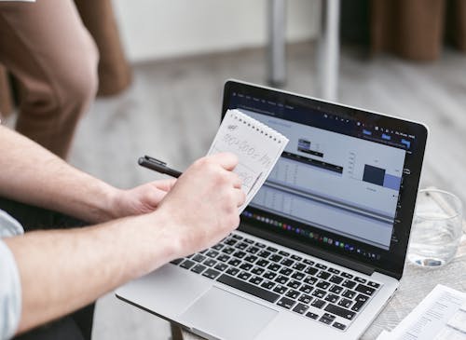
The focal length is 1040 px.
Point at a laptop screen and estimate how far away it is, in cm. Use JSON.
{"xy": [335, 177], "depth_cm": 128.2}
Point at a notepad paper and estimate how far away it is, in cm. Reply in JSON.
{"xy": [249, 149], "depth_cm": 123.0}
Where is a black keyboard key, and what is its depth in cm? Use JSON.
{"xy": [248, 288], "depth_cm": 126.1}
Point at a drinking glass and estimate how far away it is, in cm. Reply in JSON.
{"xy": [435, 228], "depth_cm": 130.6}
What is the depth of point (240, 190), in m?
1.208
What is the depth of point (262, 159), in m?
1.221
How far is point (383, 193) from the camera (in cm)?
124.6
